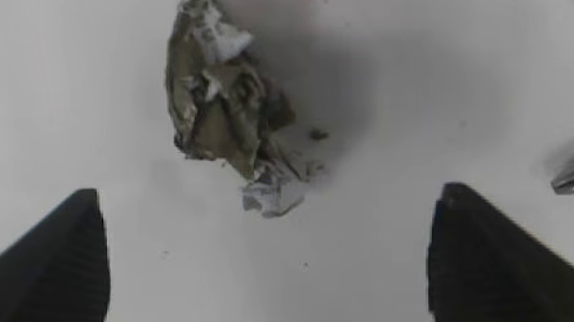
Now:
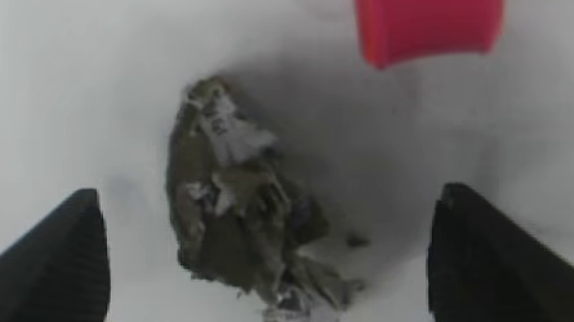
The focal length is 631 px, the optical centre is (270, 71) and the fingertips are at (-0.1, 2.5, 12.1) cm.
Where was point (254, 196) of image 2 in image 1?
[235, 83]
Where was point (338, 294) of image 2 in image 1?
[302, 168]
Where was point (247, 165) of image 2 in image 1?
[229, 62]
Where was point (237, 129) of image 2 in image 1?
[222, 32]
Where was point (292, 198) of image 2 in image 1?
[265, 89]
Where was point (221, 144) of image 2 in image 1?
[209, 49]
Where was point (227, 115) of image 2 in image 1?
[214, 23]
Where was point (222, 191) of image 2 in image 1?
[210, 82]
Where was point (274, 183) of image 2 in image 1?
[251, 73]
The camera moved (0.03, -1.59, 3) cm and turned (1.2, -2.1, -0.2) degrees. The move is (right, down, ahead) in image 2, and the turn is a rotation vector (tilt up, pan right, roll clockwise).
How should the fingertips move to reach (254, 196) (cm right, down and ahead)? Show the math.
Match in image 1: (235, 83)
Lens distortion: small
With the camera's turn undone = (235, 83) rotated by (-1.2, 2.1, 0.2) degrees = (258, 96)
Disparity in y = 96 - 196 = -100 px
Pixels from centre = 96 - 71 = 25 px
Depth = (focal length * move down - pixels from centre * move ahead) / disparity = (631 * (-1.59) - 25 * 3) / (-100) = (-1003.29 - 75) / (-100) = -1078.29 / (-100) = 10.8 cm
Right of the camera = (x - centre x) * depth / focal length = (254 - 270) * 10.8 / 631 = -0.3 cm
Down from the camera = (y - centre y) * depth / focal length = (196 - 71) * 10.8 / 631 = 2.1 cm
From the fingertips = (right, down, depth) - fingertips = (-0.3, 2.1, 10.8) - (-0.1, 2.5, 12.1) = (-0.2, -0.4, -1.3) cm
Would closing now pinch that exact spot? yes
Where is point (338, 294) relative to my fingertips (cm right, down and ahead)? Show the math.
Match in image 1: (302, 168)
Lens distortion: small
With the camera's turn undone = (302, 168) rotated by (-1.2, 2.1, 0.2) degrees = (325, 182)
Disparity in y = 182 - 294 = -112 px
Pixels from centre = 182 - 71 = 111 px
Depth = (focal length * move down - pixels from centre * move ahead) / disparity = (631 * (-1.59) - 111 * 3) / (-112) = (-1003.29 - 333) / (-112) = -1336.29 / (-112) = 11.9 cm
Right of the camera = (x - centre x) * depth / focal length = (338 - 270) * 11.9 / 631 = 1.3 cm
Down from the camera = (y - centre y) * depth / focal length = (294 - 71) * 11.9 / 631 = 4.2 cm
From the fingertips = (right, down, depth) - fingertips = (1.3, 4.2, 11.9) - (-0.1, 2.5, 12.1) = (1.4, 1.7, -0.2) cm
Would closing now pinch that exact spot? maybe
